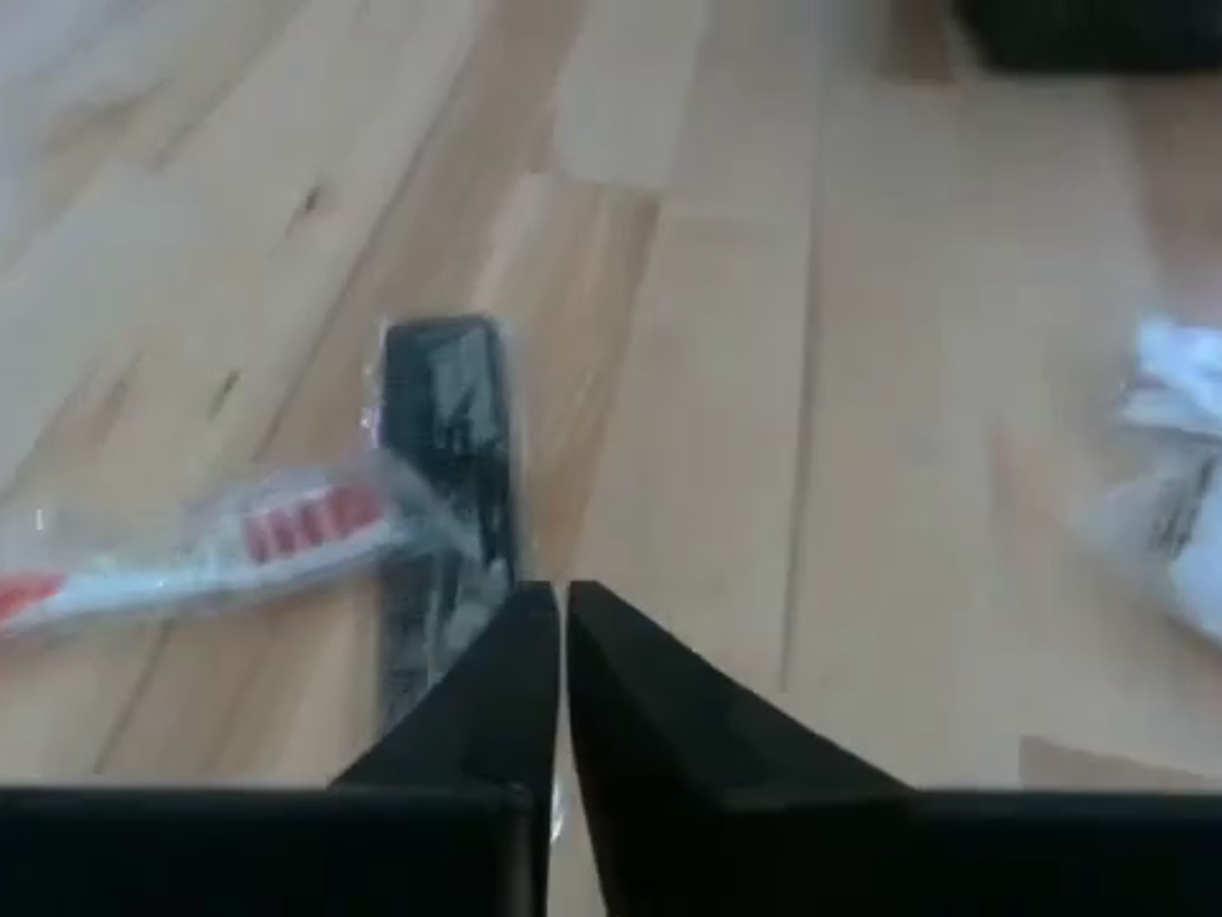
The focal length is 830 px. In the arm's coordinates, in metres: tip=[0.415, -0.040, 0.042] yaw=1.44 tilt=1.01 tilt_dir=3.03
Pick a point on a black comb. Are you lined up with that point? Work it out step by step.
Black comb: at (446, 472)
Where the gripper would land, going straight down: (559, 751)
Offset right in the image ≈ -0.022 m
Offset up in the image ≈ 0.059 m
Image right, in the arm's axes = (cos(yaw), sin(yaw)) = (cos(1.44), sin(1.44)) = (0.130, 0.991)
Image up, in the arm's axes = (-sin(yaw), cos(yaw)) = (-0.991, 0.130)
Move = offset right × image right + offset up × image up = -0.022 × (0.130, 0.991) + 0.059 × (-0.991, 0.130) = (-0.061, -0.014) m
Goal = tip + move = (0.415, -0.040) + (-0.061, -0.014) = (0.354, -0.054) m
Distance to move = √((-0.061)² + (-0.014)²) = 0.063 m
Lined up (within 0.02 m)? 0.063 ≥ 0.02, so no
